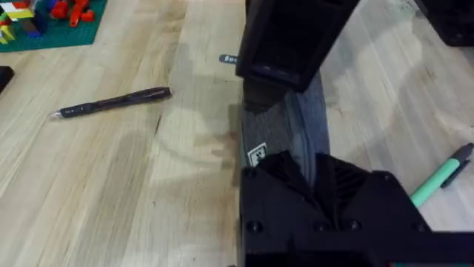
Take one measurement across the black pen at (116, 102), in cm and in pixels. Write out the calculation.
True size ≈ 14.9 cm
Endpoints: (48, 116), (171, 91)
Size in the image = sqrt((171 - 48)^2 + (116 - 91)^2) = 126 px
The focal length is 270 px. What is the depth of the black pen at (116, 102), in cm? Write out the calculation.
Depth = focal length * true size / size in the image = 270 * 14.9 / 126 = 31.9 cm
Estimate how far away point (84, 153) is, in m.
0.291
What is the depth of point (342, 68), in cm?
35.7
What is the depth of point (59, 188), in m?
0.267
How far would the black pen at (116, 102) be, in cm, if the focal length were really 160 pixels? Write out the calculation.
Depth = focal length * true size / size in the image = 160 * 14.9 / 126 = 18.9 cm
